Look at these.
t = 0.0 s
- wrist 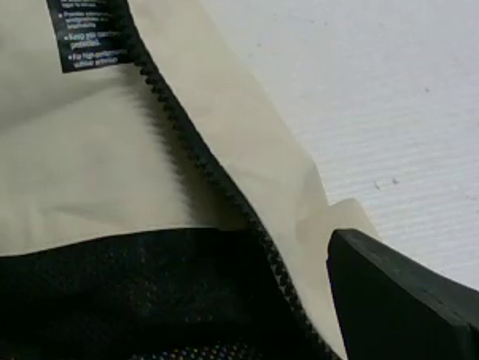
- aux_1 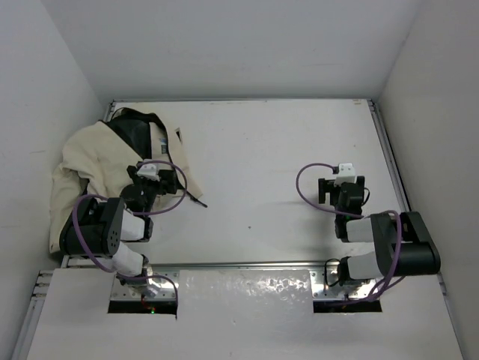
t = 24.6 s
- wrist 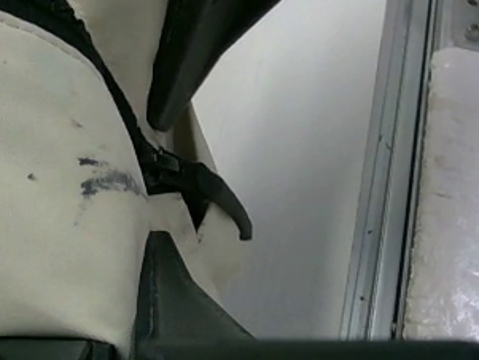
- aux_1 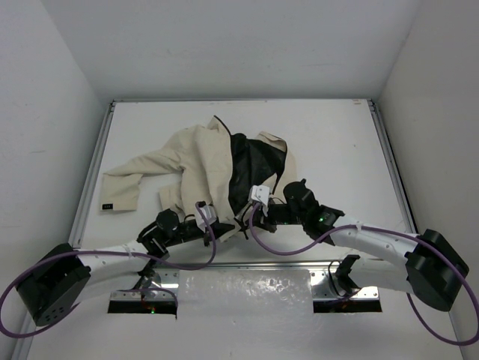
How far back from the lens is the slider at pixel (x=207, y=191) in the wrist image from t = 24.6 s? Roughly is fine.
168 millimeters
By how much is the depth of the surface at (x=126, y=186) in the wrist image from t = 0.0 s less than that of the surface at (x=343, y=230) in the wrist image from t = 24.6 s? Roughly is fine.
94 millimeters
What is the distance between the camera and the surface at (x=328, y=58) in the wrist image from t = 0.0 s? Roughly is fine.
305 millimeters
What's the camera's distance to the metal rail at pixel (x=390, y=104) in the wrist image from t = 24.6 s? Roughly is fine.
345 millimeters
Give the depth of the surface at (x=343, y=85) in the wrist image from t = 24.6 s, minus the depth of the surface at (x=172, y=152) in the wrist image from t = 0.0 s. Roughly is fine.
144 millimeters
